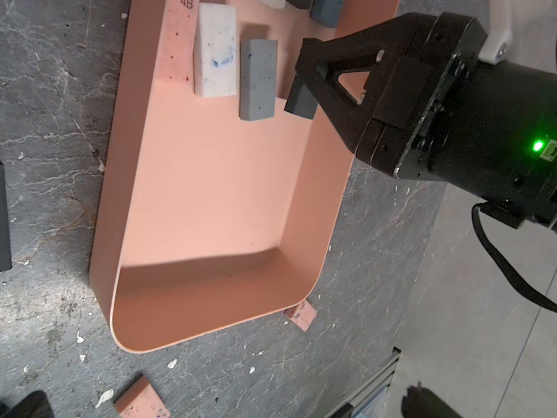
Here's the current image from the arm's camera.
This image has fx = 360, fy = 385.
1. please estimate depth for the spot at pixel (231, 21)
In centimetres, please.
19.2 cm, roughly.
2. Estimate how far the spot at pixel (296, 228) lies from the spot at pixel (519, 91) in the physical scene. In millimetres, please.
174 mm or so.
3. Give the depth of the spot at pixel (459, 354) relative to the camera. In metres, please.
I'd estimate 0.716 m.
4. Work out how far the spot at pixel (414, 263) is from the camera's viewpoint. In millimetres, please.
Close to 662 mm.
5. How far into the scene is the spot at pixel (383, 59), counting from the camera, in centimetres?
18.4 cm, roughly.
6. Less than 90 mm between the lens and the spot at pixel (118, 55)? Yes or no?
No
